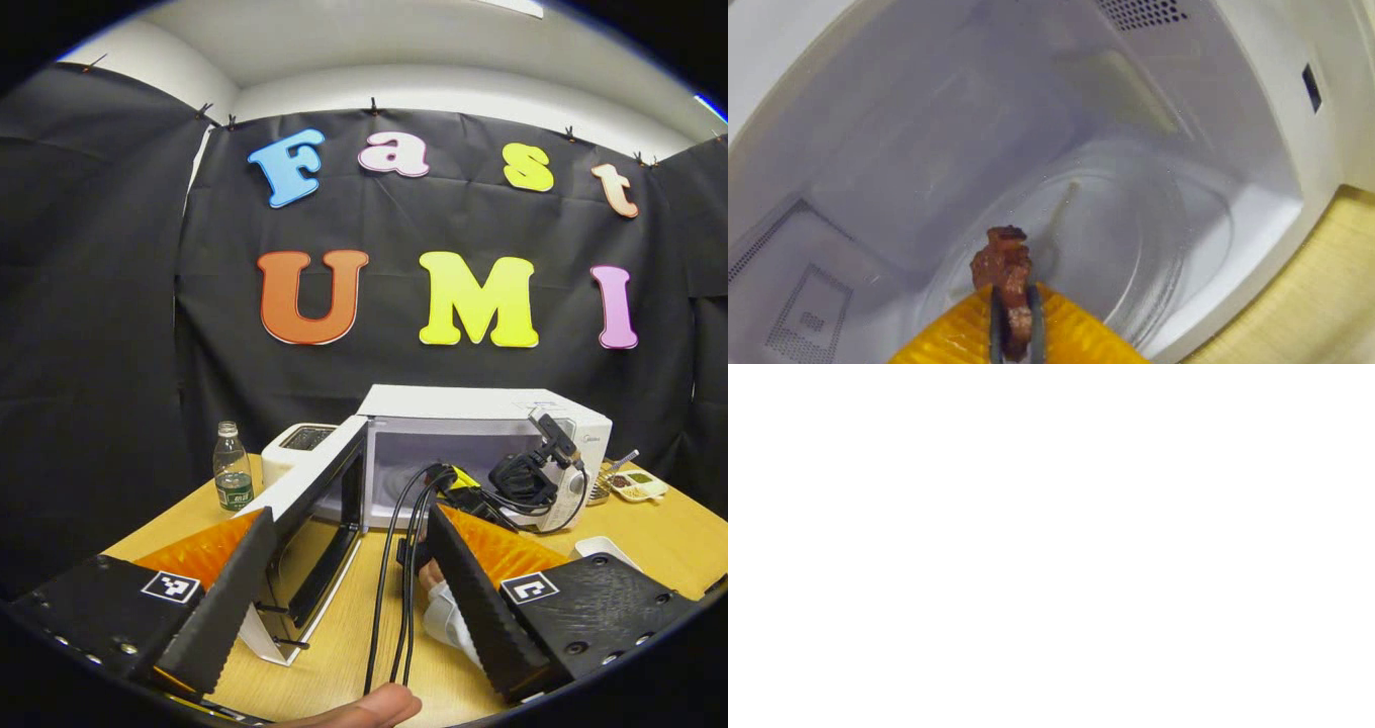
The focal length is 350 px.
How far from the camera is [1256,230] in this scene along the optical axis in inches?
6.21

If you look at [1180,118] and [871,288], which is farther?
[871,288]

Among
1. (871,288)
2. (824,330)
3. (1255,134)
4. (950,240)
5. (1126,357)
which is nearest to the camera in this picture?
(1126,357)

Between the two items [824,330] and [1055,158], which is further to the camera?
[1055,158]

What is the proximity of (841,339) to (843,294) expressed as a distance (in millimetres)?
58

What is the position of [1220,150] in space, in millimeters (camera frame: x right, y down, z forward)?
(92, -17, 167)

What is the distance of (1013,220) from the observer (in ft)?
1.048

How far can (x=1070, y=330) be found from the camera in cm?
10.6

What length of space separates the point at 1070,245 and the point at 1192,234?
0.097 meters

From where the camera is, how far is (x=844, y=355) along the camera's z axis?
0.181 metres

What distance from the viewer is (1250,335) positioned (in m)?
0.155

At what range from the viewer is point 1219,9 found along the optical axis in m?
0.088

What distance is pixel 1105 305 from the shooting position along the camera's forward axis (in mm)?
194

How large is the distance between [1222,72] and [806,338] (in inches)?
11.59

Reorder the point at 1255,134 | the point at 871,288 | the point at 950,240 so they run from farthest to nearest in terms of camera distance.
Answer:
the point at 950,240, the point at 871,288, the point at 1255,134

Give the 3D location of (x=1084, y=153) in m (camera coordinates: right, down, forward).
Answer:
(0.031, -0.029, 0.312)

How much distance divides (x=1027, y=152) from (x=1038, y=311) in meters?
0.237

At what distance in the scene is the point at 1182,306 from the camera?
16.0 cm

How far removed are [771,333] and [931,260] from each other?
0.213 meters

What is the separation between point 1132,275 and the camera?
0.198 m

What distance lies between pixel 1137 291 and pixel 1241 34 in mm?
160

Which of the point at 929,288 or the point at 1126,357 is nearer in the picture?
the point at 1126,357

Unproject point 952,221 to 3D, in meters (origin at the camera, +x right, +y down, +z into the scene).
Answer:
(-0.102, 0.049, 0.341)
